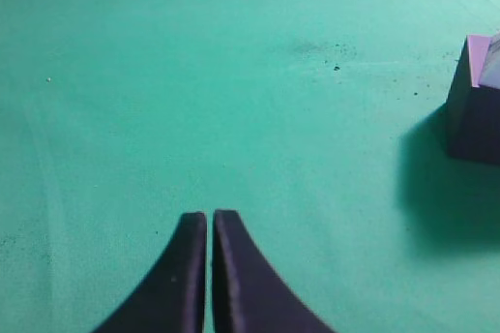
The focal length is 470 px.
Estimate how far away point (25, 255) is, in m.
0.29
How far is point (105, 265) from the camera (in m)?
0.28
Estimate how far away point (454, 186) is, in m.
0.30
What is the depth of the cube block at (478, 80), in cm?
32.2
